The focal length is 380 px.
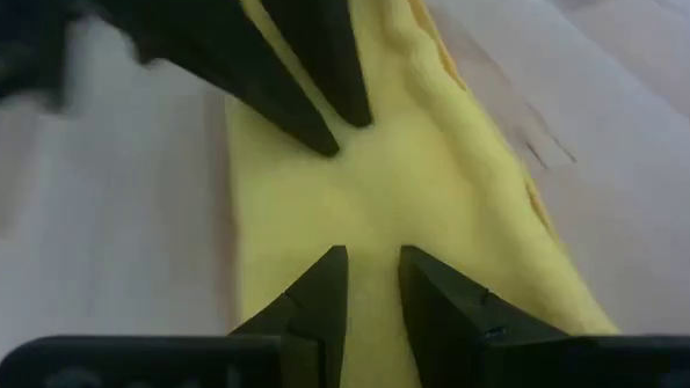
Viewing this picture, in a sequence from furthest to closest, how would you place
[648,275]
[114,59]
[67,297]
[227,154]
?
[114,59] > [227,154] > [67,297] > [648,275]

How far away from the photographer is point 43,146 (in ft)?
0.589

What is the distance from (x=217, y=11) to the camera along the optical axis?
10.8cm

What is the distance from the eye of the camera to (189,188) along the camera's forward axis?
5.92 inches

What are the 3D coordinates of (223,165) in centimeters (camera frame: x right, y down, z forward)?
(-5.1, -1.2, 15.5)

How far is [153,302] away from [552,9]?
215 mm

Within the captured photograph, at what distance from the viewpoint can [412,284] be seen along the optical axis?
9.2 cm

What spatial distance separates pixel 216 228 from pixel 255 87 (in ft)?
0.174

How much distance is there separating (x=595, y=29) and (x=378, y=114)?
0.110m

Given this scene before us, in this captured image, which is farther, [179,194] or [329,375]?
[179,194]

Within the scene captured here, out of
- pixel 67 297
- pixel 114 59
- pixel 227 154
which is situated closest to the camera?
pixel 67 297

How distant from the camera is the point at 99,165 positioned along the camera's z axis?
0.166m

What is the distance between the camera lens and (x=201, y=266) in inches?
5.07

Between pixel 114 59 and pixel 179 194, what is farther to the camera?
pixel 114 59

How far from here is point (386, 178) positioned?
0.133m

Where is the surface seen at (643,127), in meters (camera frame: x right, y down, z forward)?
(0.107, -0.024, 0.136)

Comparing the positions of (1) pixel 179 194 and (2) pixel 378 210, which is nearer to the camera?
(2) pixel 378 210

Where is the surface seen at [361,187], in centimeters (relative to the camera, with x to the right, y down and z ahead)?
(0.6, -0.2, 13.4)

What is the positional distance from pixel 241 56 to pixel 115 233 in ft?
0.279

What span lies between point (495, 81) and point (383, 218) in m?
0.083

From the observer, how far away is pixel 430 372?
0.082 meters

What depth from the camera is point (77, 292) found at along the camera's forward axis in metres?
0.130

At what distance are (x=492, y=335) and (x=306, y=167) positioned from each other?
0.098 meters
